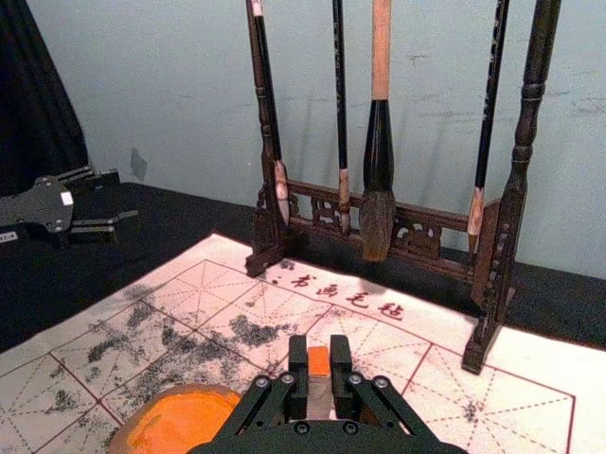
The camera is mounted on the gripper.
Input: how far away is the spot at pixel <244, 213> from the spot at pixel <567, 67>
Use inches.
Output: It's about 18 in.
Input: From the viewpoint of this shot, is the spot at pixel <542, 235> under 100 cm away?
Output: yes
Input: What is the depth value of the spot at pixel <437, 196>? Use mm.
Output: About 439 mm from the camera.
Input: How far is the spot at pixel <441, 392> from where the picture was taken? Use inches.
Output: 11 in, roughly.
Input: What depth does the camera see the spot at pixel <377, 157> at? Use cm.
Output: Roughly 30 cm from the viewpoint.
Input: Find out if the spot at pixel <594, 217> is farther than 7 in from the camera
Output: yes
